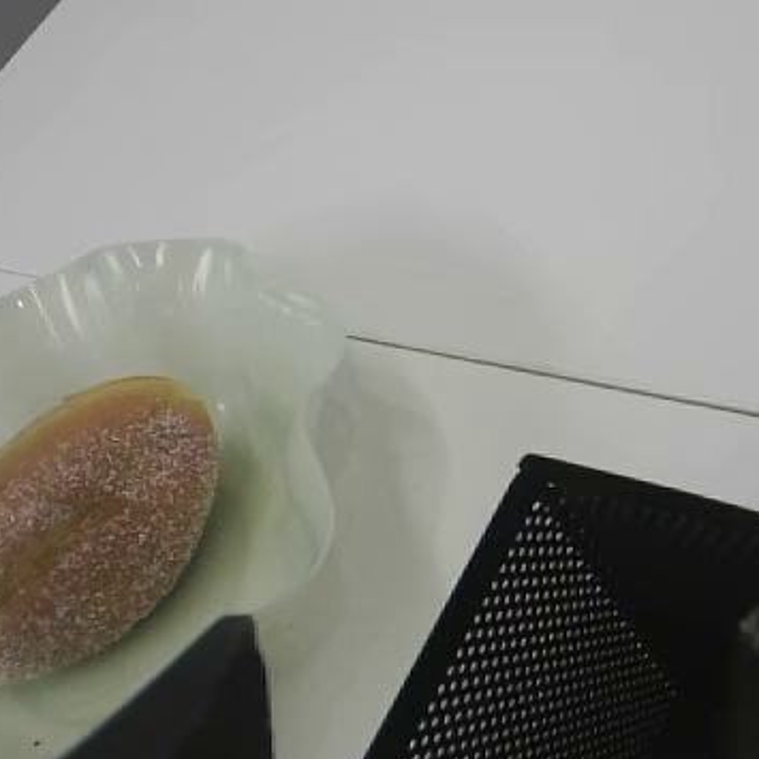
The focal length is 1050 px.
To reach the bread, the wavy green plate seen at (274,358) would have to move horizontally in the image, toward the left.
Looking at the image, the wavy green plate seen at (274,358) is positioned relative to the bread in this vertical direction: up.
